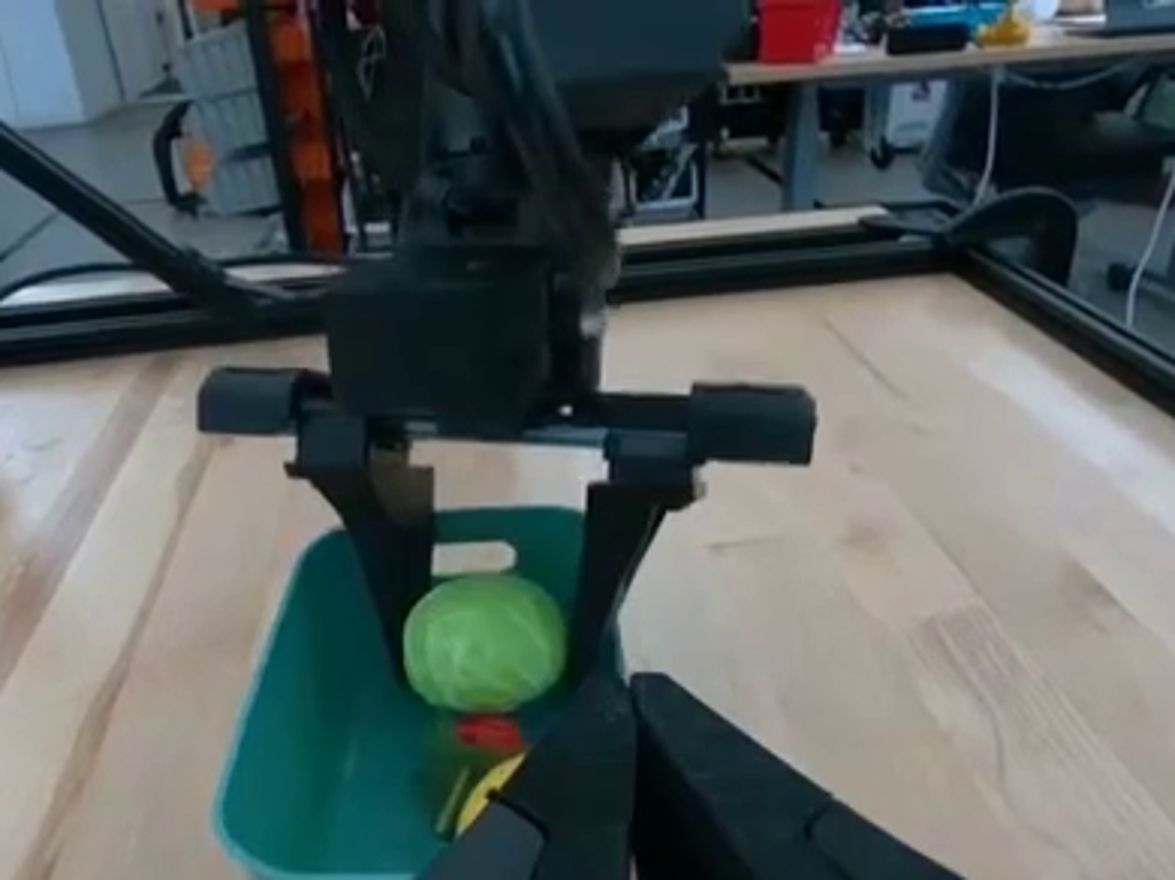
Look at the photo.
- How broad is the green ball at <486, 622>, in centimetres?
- 4.8 centimetres.
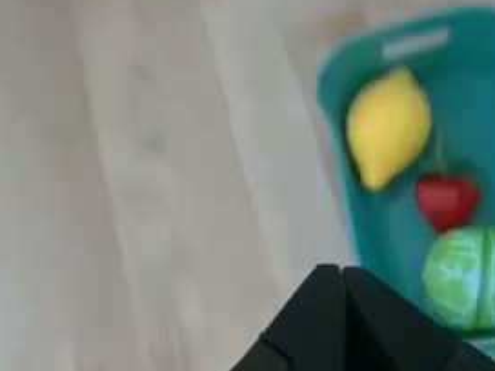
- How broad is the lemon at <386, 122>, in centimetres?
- 4.3 centimetres.
